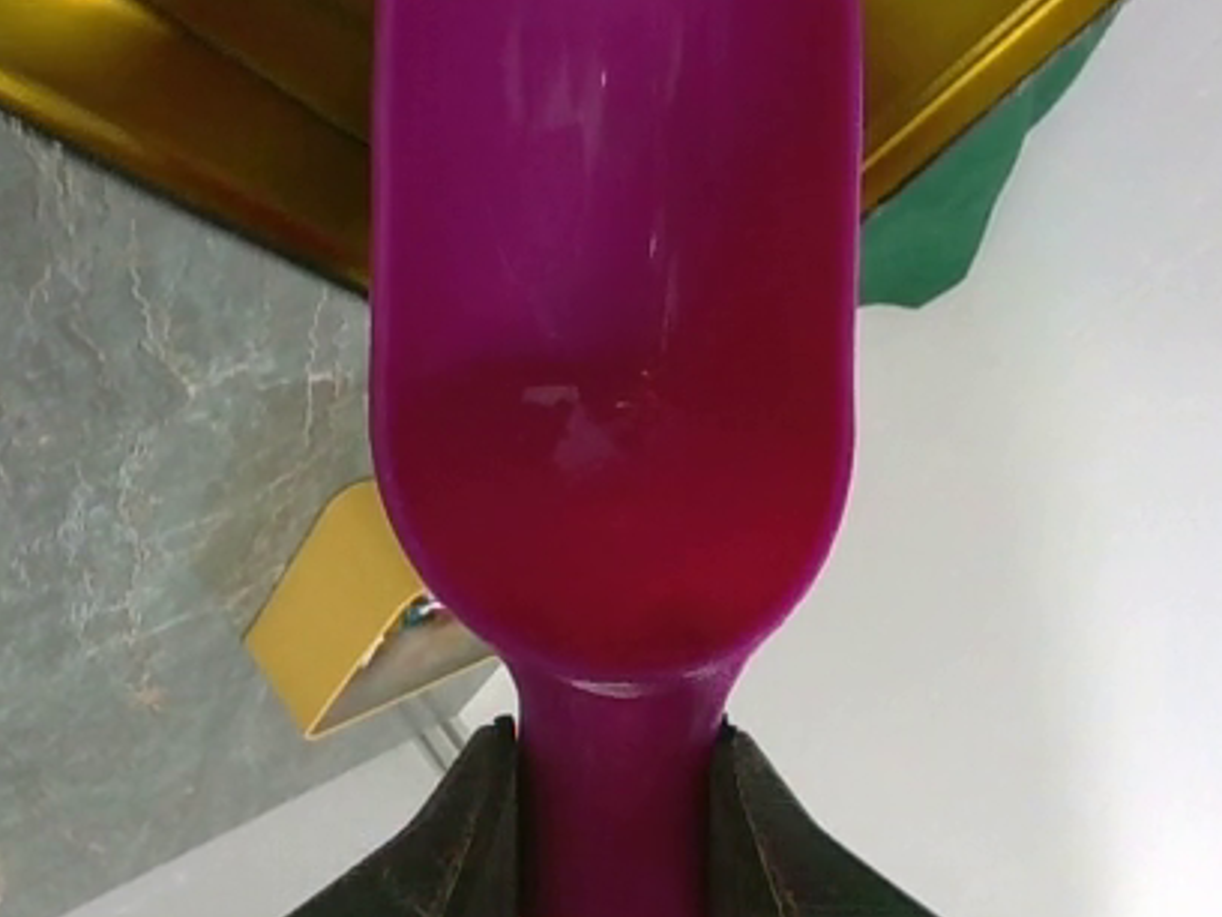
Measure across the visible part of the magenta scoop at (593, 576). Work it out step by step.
Real size ≈ 3.9 cm
Edge pixels: (420, 574), (812, 580)
Size in pixels = √((812 − 420)² + (580 − 574)²) = 392 px
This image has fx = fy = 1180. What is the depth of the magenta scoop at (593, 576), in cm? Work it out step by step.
Depth = focal length × real size ÷ size in pixels = 1180 × 3.9 ÷ 392 = 11.7 cm
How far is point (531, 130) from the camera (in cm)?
10.9
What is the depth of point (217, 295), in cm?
29.8
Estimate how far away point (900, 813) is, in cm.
69.1
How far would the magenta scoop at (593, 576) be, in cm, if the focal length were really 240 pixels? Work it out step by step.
Depth = focal length × real size ÷ size in pixels = 240 × 3.9 ÷ 392 = 2.4 cm
